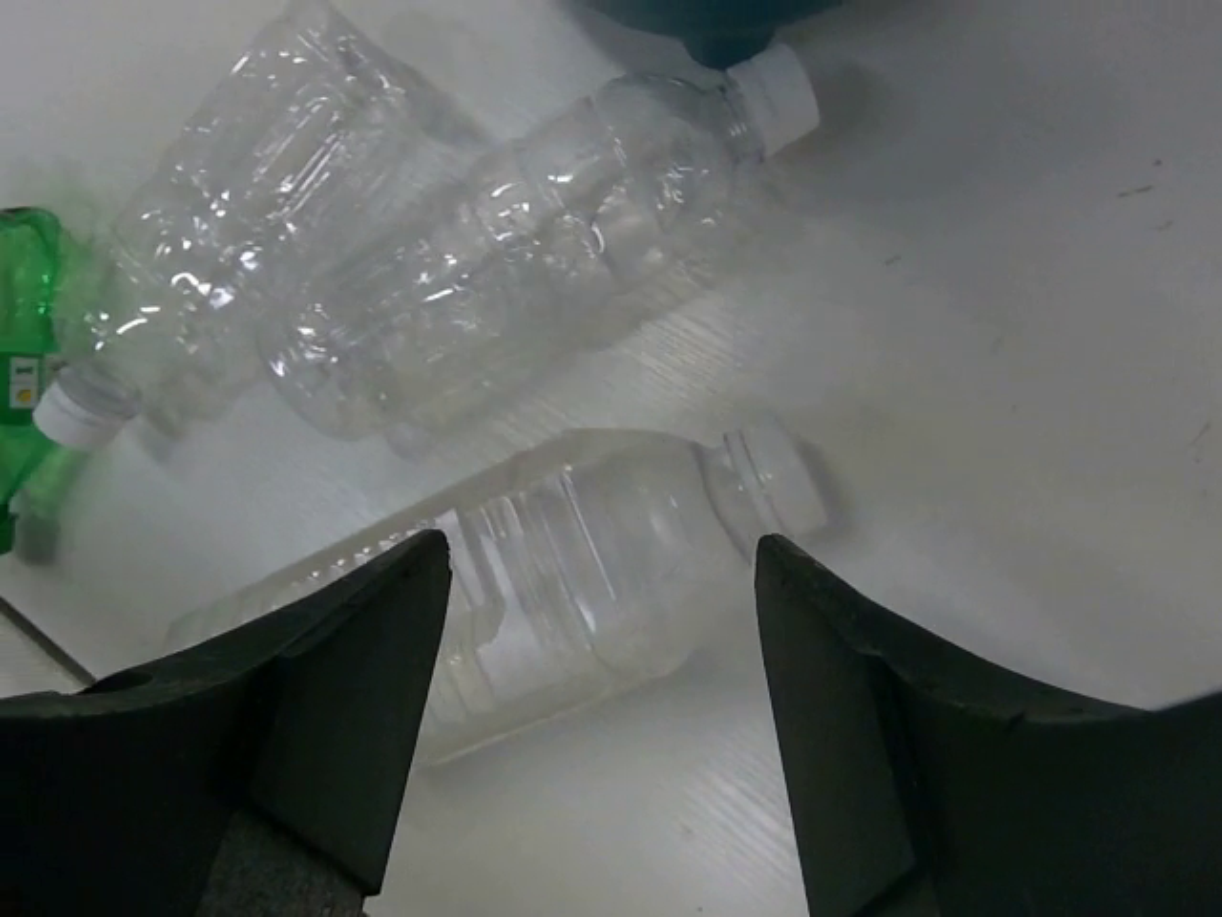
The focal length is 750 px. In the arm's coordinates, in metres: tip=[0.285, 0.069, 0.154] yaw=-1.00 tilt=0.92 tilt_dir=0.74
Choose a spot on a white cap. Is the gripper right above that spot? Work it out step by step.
White cap: pixel (774, 86)
Spot straight below the gripper: (668, 525)
Offset right in the picture: about 0.031 m
Offset up in the picture: about 0.139 m
Picture right, in the arm's axes = (cos(yaw), sin(yaw)) = (cos(-1.00), sin(-1.00)) = (0.540, -0.841)
Picture up, in the arm's axes = (-sin(yaw), cos(yaw)) = (0.841, 0.540)
Move = offset right * picture right + offset up * picture up = 0.031 * (0.540, -0.841) + 0.139 * (0.841, 0.540) = (0.134, 0.049) m
Goal = tip + move = (0.285, 0.069) + (0.134, 0.049) = (0.419, 0.118) m
Distance to move = sqrt(0.134^2 + 0.049^2) = 0.143 m
Lined up (within 0.02 m)? 0.143 >= 0.02, so no
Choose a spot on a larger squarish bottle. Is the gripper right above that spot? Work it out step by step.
Larger squarish bottle: pixel (434, 323)
Spot straight below the gripper: (668, 525)
Offset right in the picture: about -0.099 m
Offset up in the picture: about 0.073 m
Picture right, in the arm's axes = (cos(yaw), sin(yaw)) = (cos(-1.00), sin(-1.00)) = (0.540, -0.841)
Picture up, in the arm's axes = (-sin(yaw), cos(yaw)) = (0.841, 0.540)
Move = offset right * picture right + offset up * picture up = -0.099 * (0.540, -0.841) + 0.073 * (0.841, 0.540) = (0.008, 0.123) m
Goal = tip + move = (0.285, 0.069) + (0.008, 0.123) = (0.293, 0.192) m
Distance to move = sqrt(0.008^2 + 0.123^2) = 0.123 m
Lined up (within 0.02 m)? 0.123 >= 0.02, so no
